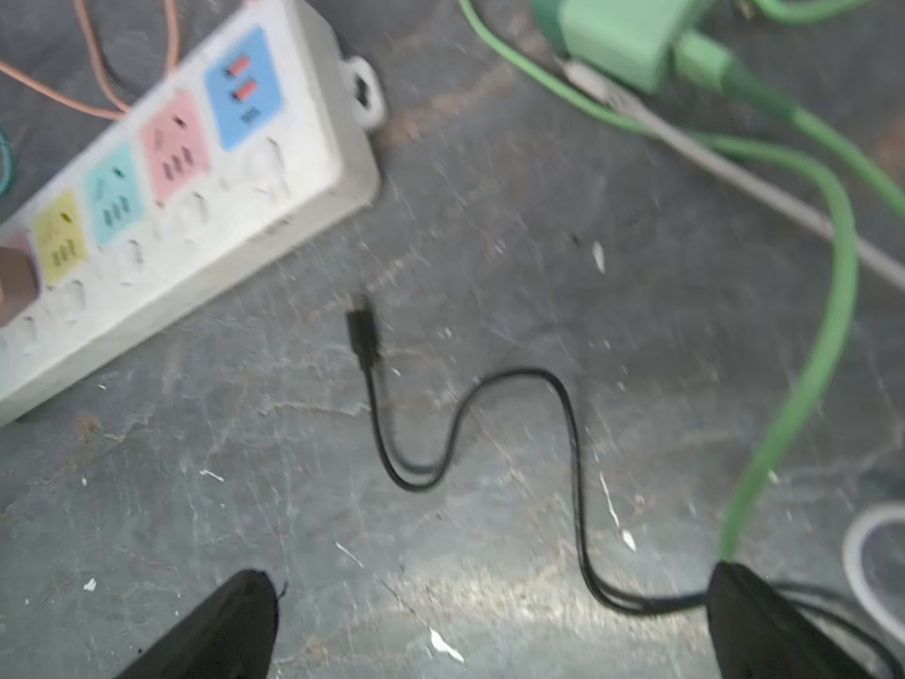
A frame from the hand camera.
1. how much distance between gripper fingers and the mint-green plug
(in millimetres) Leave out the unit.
146
